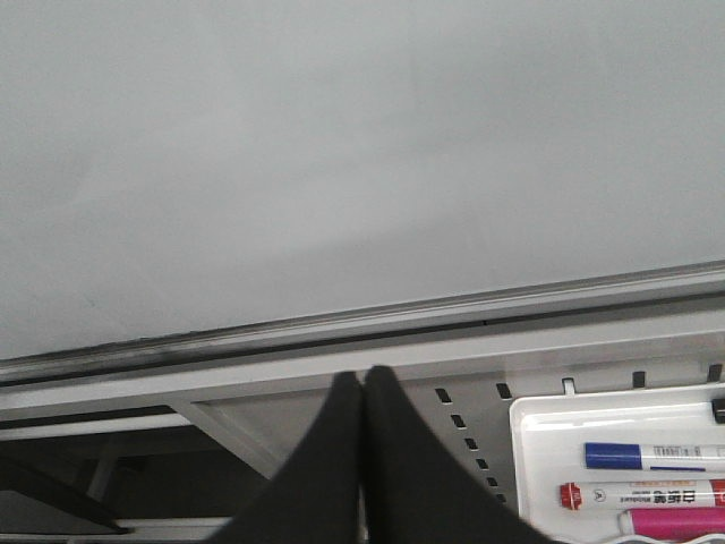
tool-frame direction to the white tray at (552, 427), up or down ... down
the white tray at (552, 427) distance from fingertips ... 283 mm
